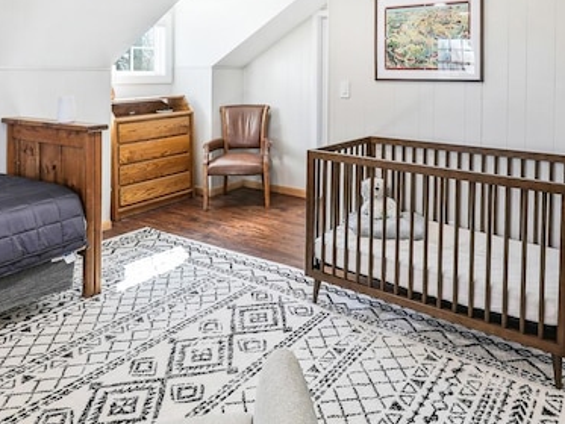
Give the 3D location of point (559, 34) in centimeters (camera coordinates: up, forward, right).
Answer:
(94, 274, 146)

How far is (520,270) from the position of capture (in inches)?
94.1

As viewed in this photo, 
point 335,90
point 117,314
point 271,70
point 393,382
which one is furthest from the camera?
point 271,70

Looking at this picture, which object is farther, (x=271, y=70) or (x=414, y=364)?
(x=271, y=70)

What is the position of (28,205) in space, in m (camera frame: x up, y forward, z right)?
(0.04, 2.90, -1.27)

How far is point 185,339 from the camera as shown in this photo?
8.90 ft

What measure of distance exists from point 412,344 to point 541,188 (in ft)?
3.09

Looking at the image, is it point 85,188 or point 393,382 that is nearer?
point 393,382

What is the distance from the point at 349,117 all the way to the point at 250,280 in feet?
4.26

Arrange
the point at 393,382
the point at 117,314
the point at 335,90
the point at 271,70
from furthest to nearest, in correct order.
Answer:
the point at 271,70, the point at 335,90, the point at 117,314, the point at 393,382

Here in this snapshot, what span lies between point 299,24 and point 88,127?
2.98m

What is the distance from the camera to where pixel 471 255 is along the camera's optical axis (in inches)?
91.3

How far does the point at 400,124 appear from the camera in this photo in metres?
3.49

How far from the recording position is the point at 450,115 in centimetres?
325

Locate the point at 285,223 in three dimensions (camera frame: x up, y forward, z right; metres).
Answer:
(-0.09, 4.71, 0.04)

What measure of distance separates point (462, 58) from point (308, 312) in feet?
5.65

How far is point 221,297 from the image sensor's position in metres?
3.19

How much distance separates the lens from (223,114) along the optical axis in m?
5.50

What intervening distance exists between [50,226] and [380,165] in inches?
67.1

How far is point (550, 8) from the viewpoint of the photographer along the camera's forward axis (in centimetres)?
275

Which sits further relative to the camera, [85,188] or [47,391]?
[85,188]

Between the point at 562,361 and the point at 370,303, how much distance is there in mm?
1018

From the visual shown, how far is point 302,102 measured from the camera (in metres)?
5.48
